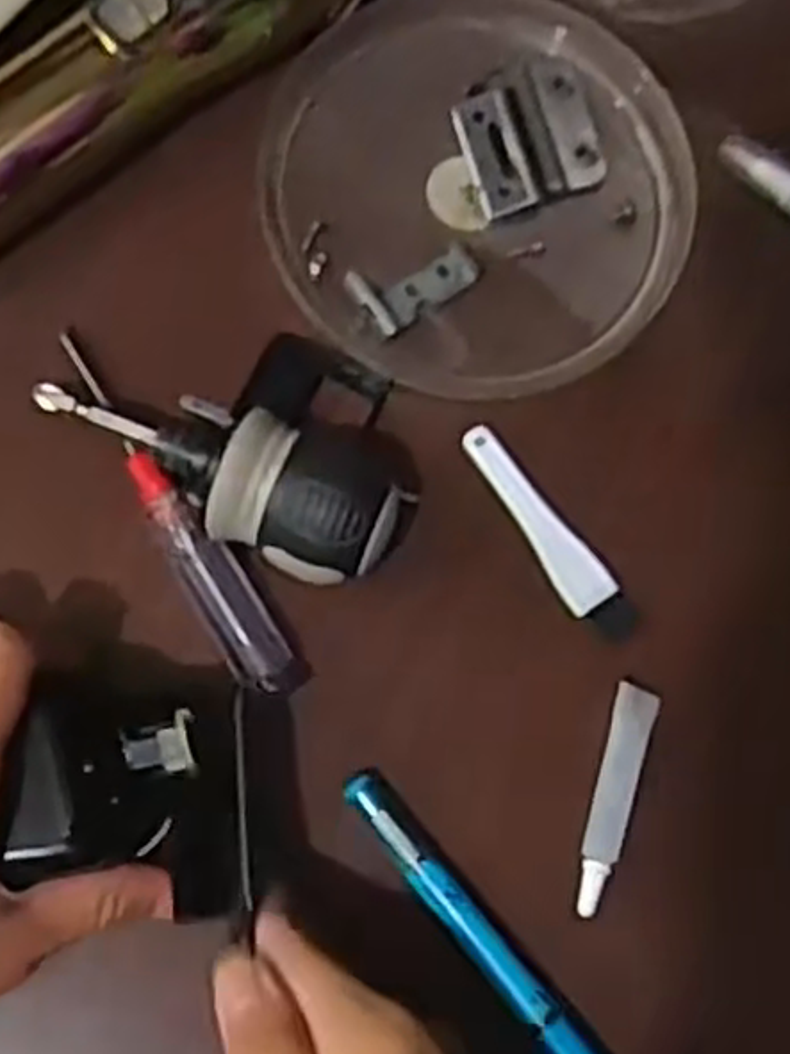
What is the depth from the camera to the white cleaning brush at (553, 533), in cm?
36.9
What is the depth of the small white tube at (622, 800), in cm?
35.5
